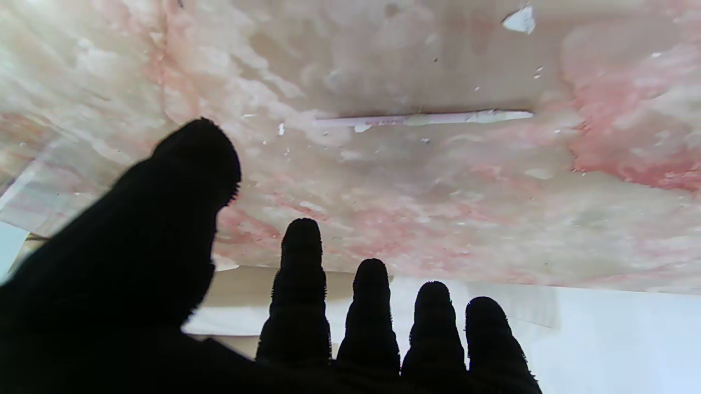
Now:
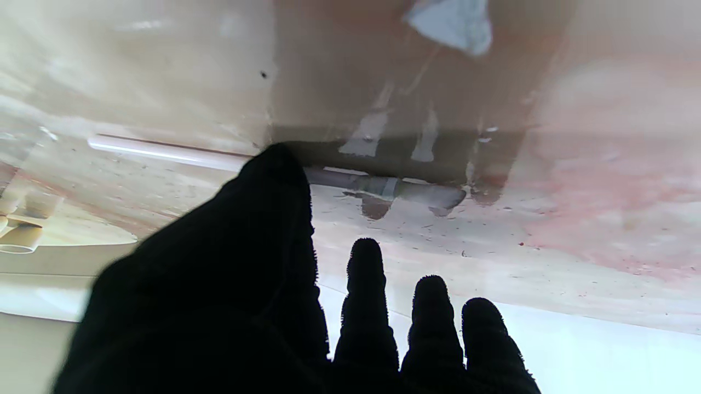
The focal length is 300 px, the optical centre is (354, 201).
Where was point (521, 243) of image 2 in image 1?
[572, 168]
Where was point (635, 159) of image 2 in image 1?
[609, 74]
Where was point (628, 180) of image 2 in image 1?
[613, 90]
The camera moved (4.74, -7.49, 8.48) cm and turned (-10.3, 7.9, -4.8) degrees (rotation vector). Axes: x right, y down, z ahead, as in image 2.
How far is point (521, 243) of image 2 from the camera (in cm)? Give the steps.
Same point in image 1: (572, 168)
Lens distortion: small
With the camera's turn undone = (572, 168) rotated by (10.3, -7.9, 4.8) degrees = (523, 133)
Shift in y = 133 - 243 = -110 px
Pixels from centre = 133 - 201 = -68 px
Depth = (focal length × move down - pixels from centre × move ahead) / shift = (300 × (-7.49) - (-68) × 8.48) / (-110) = (-2247 - (-576.64)) / (-110) = -1670.36 / (-110) = 15.2 cm
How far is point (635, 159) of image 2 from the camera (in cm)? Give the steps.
Same point in image 1: (609, 74)
Lens distortion: small
With the camera's turn undone = (609, 74) rotated by (10.3, -7.9, 4.8) degrees = (574, 43)
Shift in y = 43 - 159 = -116 px
Pixels from centre = 43 - 201 = -158 px
Depth = (focal length × move down - pixels from centre × move ahead) / shift = (300 × (-7.49) - (-158) × 8.48) / (-116) = (-2247 - (-1339.84)) / (-116) = -907.16 / (-116) = 7.8 cm
